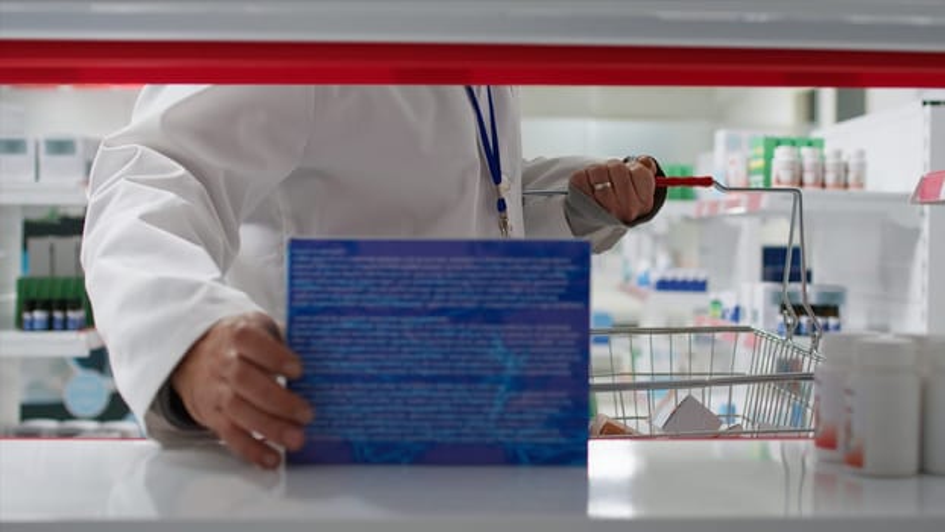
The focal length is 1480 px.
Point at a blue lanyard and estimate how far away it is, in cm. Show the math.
Pixel: (491, 157)
Endpoints: (471, 87), (506, 236)
Apparent span = √((506 - 471)² + (236 - 87)²) = 153 px
Physical span ≈ 15.9 cm
Distance = focal length · physical span / apparent span = 1480 · 15.9 / 153 = 153.8 cm
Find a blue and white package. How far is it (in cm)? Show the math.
Pixel: (442, 348)
Endpoints: (290, 342), (588, 357)
Apparent span = √((588 - 290)² + (357 - 342)²) = 298 px
Physical span ≈ 21.1 cm
Distance = focal length · physical span / apparent span = 1480 · 21.1 / 298 = 104.8 cm
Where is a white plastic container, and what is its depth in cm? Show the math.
Pixel: (884, 408)
Endpoints: (881, 475), (886, 336)
Apparent span = √((886 - 881)² + (475 - 336)²) = 139 px
Physical span ≈ 9.8 cm
Distance = focal length · physical span / apparent span = 1480 · 9.8 / 139 = 104.3 cm
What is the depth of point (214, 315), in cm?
106.9
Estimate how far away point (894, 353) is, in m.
1.040
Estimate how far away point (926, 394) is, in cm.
106.0
